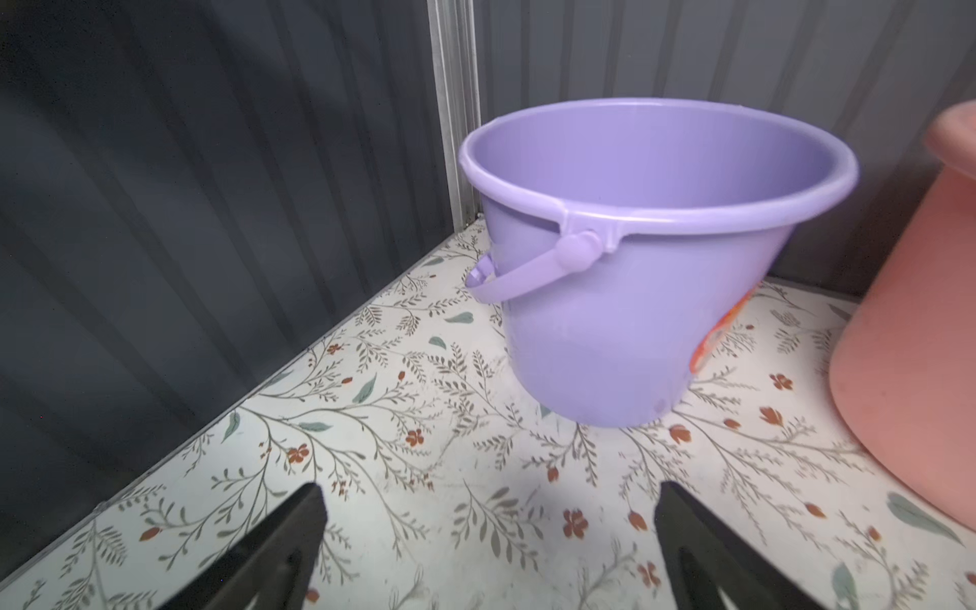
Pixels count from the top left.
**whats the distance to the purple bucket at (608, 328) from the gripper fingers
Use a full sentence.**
Measured at the fingertips, my distance to the purple bucket is 11.7 centimeters.

